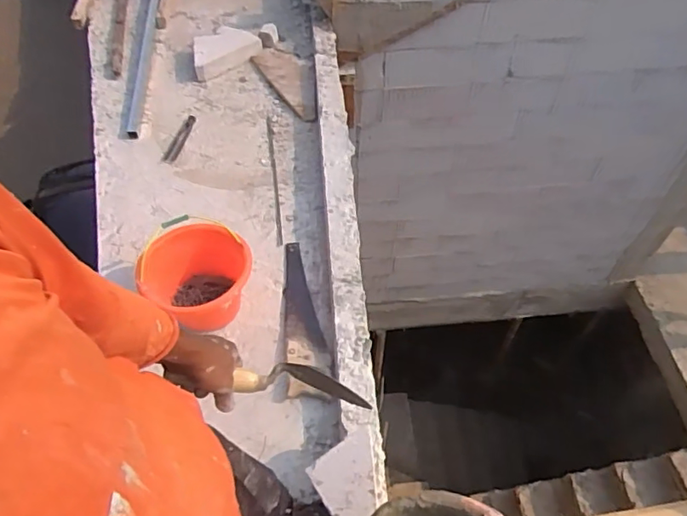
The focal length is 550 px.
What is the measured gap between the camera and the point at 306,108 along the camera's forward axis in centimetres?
201.9

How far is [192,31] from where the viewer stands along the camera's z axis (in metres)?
2.35

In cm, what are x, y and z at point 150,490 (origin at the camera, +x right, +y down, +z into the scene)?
(-11.0, 13.2, 31.3)

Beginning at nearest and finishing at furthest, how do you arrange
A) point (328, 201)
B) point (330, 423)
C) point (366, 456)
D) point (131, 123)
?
1. point (366, 456)
2. point (330, 423)
3. point (328, 201)
4. point (131, 123)

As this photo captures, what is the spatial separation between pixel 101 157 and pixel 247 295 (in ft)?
2.59

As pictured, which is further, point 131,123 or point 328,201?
point 131,123

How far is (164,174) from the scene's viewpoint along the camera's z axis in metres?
1.87

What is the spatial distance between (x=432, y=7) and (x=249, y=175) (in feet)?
3.40

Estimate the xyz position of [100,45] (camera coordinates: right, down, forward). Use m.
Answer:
(-0.995, -0.868, 2.266)

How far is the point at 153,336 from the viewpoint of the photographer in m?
0.56

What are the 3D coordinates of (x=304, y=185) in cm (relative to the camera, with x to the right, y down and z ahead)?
(-13.0, -24.1, 182.2)

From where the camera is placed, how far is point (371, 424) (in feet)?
4.12

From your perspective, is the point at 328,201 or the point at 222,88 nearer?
the point at 328,201

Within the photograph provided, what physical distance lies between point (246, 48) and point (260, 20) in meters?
0.27

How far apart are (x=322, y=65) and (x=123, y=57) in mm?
826

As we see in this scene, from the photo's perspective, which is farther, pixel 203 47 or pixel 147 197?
pixel 203 47

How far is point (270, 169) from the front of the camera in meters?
1.88

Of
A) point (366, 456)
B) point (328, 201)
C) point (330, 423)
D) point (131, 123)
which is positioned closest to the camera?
point (366, 456)

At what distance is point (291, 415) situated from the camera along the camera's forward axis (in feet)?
4.51

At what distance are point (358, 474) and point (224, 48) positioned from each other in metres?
1.71

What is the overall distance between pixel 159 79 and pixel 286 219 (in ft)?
2.85

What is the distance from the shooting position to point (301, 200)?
5.873 feet

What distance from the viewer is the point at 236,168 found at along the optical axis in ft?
6.19
